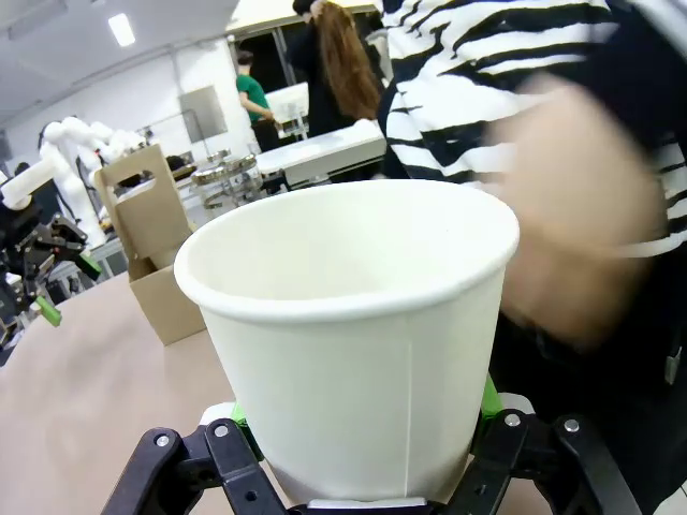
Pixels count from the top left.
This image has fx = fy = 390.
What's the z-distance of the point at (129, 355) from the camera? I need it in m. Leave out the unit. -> 0.439
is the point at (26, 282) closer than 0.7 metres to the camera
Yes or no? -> yes
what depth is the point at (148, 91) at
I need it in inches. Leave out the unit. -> 205.7
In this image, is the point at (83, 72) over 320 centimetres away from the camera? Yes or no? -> yes
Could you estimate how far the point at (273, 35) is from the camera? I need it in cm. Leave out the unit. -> 563.6
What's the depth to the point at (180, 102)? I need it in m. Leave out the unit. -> 5.481
